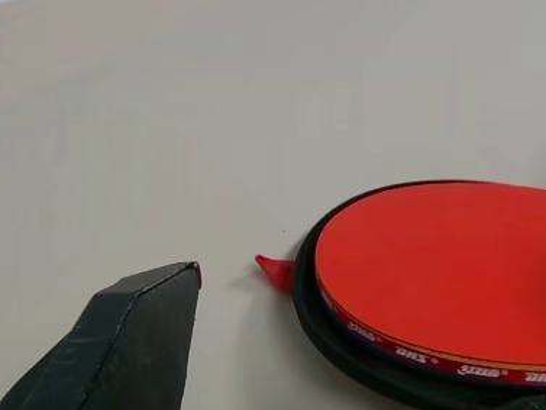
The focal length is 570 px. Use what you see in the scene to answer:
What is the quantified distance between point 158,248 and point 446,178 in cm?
16.6

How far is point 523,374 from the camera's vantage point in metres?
0.20

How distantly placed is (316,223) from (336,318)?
65 millimetres

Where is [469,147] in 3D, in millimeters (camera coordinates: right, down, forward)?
(124, -36, 346)

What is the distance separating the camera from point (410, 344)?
20.8 cm

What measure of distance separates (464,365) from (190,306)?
0.14 metres

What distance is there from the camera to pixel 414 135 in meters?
0.36

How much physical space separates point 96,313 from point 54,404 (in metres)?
0.01

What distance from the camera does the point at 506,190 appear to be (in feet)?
0.92

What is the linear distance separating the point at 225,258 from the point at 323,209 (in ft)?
0.20

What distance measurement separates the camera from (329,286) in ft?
0.78

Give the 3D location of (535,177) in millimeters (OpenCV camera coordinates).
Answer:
(155, -16, 319)

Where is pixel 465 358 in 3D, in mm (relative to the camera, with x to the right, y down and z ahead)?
(71, 57, 202)

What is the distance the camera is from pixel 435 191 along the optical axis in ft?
0.94

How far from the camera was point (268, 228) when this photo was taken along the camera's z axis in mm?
301

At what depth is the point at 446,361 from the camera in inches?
7.98

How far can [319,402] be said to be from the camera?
0.726ft

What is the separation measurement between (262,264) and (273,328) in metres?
0.03
